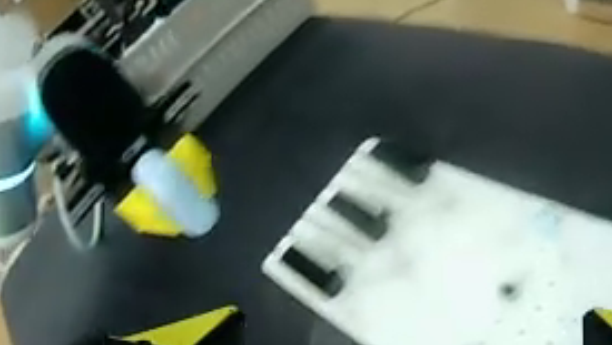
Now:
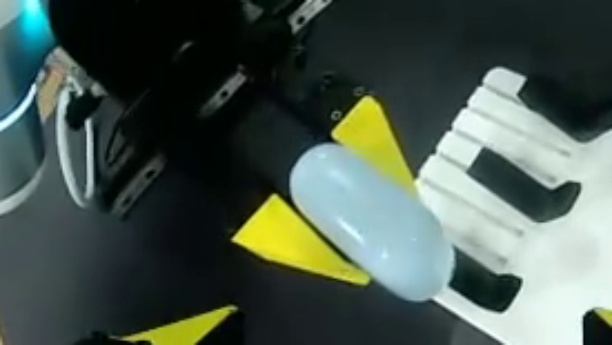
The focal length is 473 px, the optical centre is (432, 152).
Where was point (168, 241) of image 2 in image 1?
[143, 270]
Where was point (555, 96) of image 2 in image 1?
[395, 152]
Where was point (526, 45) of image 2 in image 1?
[397, 122]
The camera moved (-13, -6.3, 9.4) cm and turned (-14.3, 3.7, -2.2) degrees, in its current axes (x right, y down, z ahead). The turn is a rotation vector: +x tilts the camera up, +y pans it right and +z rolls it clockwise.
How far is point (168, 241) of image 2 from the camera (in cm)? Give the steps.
Same point in image 1: (143, 270)
Lens distortion: too large to triangulate
Depth ≈ 33.0 cm
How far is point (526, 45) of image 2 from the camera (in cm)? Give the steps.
Same point in image 1: (397, 122)
Lens distortion: small
Corrected for the turn = (397, 122) rotated by (14.3, -3.7, 2.2) degrees = (367, -4)
Shift in x = 367 - 526 = -159 px
Pixels from centre = 367 - 432 = -65 px
Depth = (focal length * move right - pixels from centre * move ahead) / shift = (473 * (-13) - (-65) * 9.4) / (-159) = (-6149 - (-611)) / (-159) = -5538 / (-159) = 34.8 cm
